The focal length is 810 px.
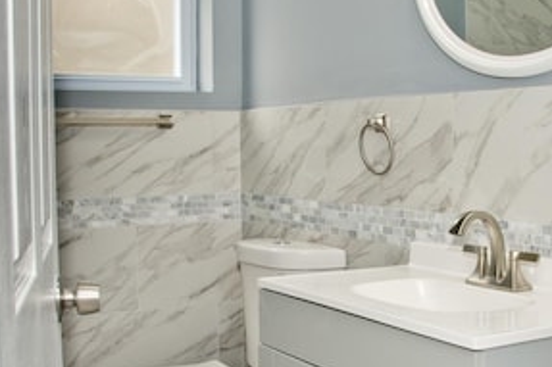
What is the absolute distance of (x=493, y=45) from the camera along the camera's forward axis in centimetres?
202

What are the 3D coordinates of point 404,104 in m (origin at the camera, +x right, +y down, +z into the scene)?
(0.37, -0.22, 2.32)

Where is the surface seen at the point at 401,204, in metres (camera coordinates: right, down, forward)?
(0.36, 0.06, 2.33)

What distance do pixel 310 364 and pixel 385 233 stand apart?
2.03ft

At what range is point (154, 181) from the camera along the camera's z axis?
308 centimetres

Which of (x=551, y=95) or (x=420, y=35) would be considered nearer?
(x=551, y=95)

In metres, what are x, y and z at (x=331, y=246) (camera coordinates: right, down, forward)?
(0.18, 0.21, 2.65)

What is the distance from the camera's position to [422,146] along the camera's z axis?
225 centimetres

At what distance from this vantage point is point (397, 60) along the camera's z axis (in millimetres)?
2358

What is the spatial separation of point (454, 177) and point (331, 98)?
0.65 m

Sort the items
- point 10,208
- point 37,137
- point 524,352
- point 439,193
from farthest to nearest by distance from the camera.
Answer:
point 439,193, point 524,352, point 37,137, point 10,208

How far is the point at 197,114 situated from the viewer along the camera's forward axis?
314 centimetres

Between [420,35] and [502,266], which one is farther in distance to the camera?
[420,35]

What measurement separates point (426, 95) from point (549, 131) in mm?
461

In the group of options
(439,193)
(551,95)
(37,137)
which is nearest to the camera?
(37,137)

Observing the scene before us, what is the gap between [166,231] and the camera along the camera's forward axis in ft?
10.2

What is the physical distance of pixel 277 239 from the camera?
2.94 m

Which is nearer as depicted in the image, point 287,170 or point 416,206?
point 416,206

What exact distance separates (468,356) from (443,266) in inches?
28.6

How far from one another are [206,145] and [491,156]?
4.61 feet

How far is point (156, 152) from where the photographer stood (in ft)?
10.1

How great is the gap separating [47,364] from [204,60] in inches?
89.9

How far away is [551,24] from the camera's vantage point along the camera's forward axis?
6.15 feet
